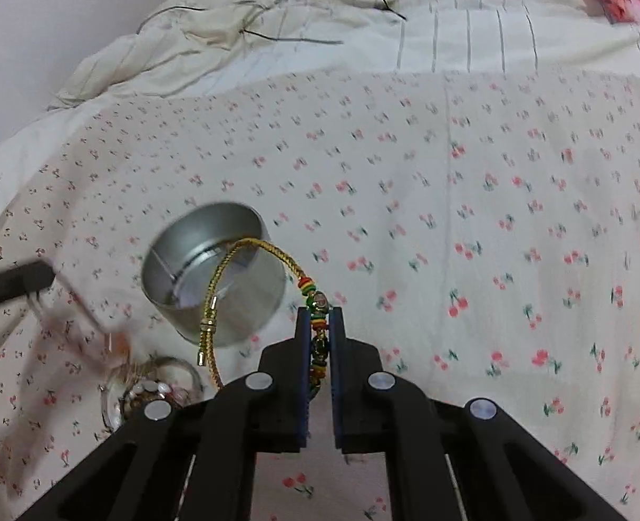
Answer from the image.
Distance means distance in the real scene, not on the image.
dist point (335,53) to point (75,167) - 46.1 centimetres.
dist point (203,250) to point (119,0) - 91.8 centimetres.
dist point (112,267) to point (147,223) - 6.3 centimetres.
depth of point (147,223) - 30.8 centimetres.
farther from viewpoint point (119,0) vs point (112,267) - Point (119,0).
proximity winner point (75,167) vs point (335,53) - Point (75,167).
